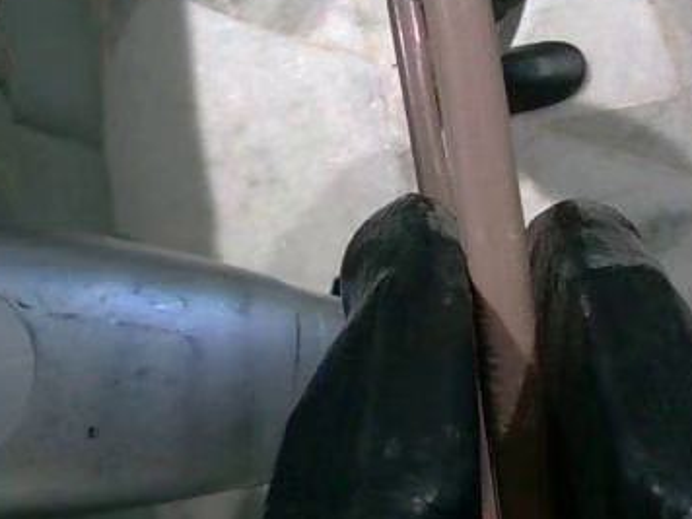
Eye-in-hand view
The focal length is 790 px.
<question>Find the distance between the bar at (453, 16) and the camera. Give it in metres. Tell me briefly.</question>
<answer>0.084 metres, roughly.</answer>
<question>What distance is the point at (117, 442) from the camera at (metres)? Tell me briefly.</question>
<answer>Roughly 0.253 metres from the viewpoint.</answer>
<question>Tell me how far into the scene the point at (667, 0) sits, measured from the camera. Give it in metres. Tell me briefly.</question>
<answer>That's 0.726 metres.</answer>
<question>The point at (199, 335) and the bar at (453, 16): distance (metres)? Tell me briefly.</question>
<answer>About 0.198 metres.</answer>
